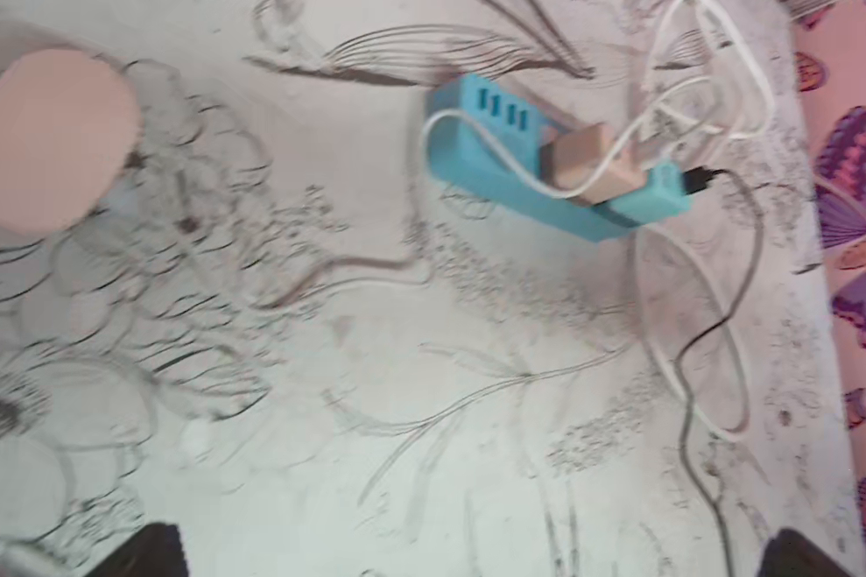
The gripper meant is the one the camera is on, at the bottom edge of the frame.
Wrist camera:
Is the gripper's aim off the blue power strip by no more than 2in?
yes
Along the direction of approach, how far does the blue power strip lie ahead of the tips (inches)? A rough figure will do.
about 9in
